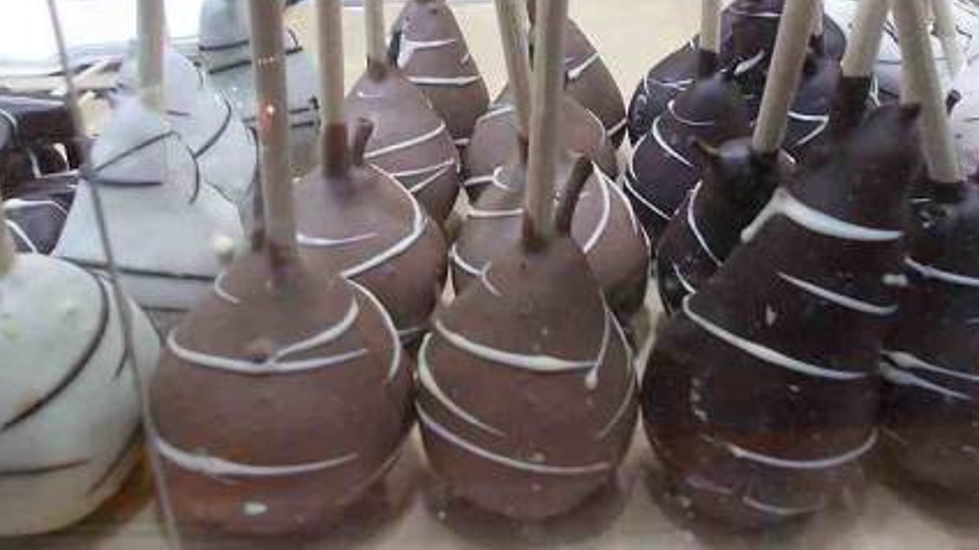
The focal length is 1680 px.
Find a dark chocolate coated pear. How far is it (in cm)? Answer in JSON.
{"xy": [790, 336], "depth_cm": 41.1}
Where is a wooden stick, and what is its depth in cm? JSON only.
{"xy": [268, 38], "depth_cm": 38.7}
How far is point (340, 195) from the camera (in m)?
0.477
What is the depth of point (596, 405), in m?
0.419
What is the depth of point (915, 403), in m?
0.435
